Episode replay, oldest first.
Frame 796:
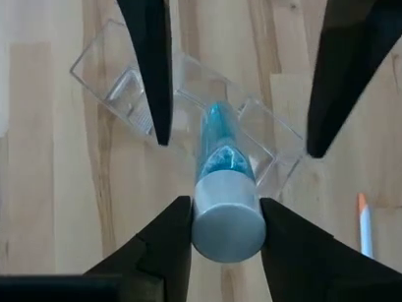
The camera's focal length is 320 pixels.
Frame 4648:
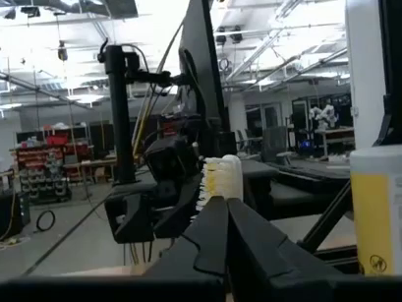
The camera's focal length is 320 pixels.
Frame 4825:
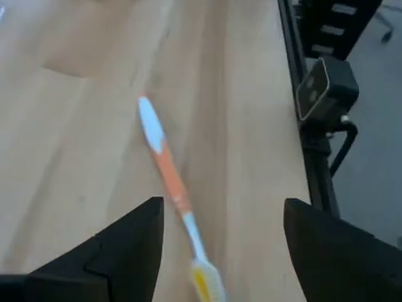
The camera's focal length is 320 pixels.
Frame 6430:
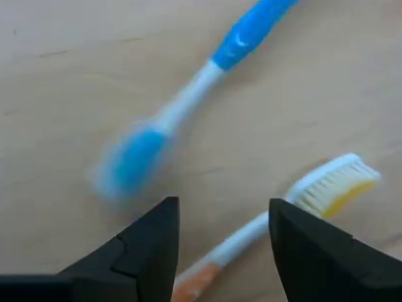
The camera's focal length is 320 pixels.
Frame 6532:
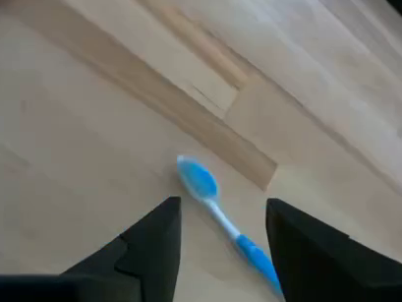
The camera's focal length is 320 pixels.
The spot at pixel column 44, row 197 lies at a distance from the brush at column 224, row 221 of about 4.3 in.
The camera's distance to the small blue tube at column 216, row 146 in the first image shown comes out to 4.7 in.
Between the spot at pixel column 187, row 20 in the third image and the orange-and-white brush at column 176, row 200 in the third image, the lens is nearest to the orange-and-white brush at column 176, row 200 in the third image.
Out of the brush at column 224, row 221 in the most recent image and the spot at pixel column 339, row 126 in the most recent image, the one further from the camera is the spot at pixel column 339, row 126 in the most recent image.
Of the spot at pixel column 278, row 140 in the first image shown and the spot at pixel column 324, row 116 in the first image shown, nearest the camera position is the spot at pixel column 324, row 116 in the first image shown.
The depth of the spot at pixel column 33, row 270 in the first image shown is 11.4 in.
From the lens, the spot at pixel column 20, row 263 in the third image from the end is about 6.8 in away.
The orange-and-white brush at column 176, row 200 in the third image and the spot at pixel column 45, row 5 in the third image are 10.5 in apart.
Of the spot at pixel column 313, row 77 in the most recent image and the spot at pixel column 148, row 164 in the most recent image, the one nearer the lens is the spot at pixel column 148, row 164 in the most recent image.
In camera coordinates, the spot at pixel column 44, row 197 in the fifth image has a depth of 6.7 in.
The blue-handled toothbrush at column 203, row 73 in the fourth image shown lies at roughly 4.9 in from the camera.
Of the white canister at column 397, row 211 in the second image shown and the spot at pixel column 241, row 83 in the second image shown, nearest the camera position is the white canister at column 397, row 211 in the second image shown.
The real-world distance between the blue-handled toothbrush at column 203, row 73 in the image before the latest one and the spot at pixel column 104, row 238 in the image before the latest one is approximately 2.8 in.
